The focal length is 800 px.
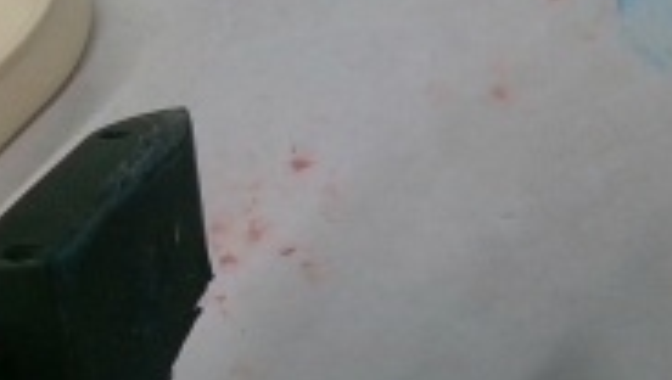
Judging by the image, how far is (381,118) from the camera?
0.175m

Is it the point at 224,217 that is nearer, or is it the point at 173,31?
the point at 224,217

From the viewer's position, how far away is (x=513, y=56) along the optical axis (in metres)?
0.173

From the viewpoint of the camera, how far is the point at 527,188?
155 millimetres

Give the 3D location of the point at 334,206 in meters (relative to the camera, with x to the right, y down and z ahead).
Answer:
(0.000, 0.004, 0.168)

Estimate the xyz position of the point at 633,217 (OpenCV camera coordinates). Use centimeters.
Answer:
(5.6, 0.5, 14.5)

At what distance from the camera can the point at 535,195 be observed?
0.504 feet

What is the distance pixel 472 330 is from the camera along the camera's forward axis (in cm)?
14.4

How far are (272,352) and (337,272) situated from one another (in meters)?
0.020

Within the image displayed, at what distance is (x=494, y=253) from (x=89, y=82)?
0.385 ft

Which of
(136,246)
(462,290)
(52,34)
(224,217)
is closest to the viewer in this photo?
(136,246)

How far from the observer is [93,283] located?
0.082 meters

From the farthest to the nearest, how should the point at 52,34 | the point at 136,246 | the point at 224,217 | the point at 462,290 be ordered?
the point at 52,34 > the point at 224,217 > the point at 462,290 > the point at 136,246

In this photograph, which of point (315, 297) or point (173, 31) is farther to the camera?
point (173, 31)

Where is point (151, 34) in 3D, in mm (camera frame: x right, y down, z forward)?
(-47, -40, 213)

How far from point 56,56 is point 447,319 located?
0.396 feet

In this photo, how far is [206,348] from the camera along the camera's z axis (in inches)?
6.30

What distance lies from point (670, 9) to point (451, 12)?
0.049 m

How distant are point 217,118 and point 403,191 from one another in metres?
0.052

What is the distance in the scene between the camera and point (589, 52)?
167mm

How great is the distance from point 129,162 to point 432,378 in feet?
0.236

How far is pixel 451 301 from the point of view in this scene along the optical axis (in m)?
0.148

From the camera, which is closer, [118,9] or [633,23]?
[633,23]
